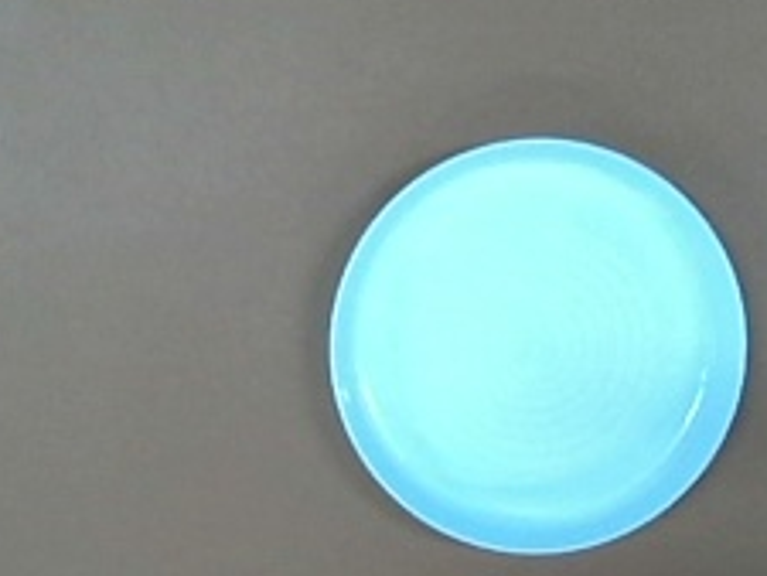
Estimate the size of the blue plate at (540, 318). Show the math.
True span ≈ 18.5 cm
Edges: (538, 141), (538, 553)
Span in the image = 553 - 141 = 412 px
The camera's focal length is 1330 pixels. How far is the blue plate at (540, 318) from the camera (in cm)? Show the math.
Distance = focal length * true span / span in the image = 1330 * 18.5 / 412 = 59.7 cm
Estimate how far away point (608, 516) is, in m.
0.604
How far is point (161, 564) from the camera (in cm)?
61.8
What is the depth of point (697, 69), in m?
0.593
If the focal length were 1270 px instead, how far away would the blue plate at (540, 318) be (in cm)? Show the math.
Distance = focal length * true span / span in the image = 1270 * 18.5 / 412 = 57.0 cm
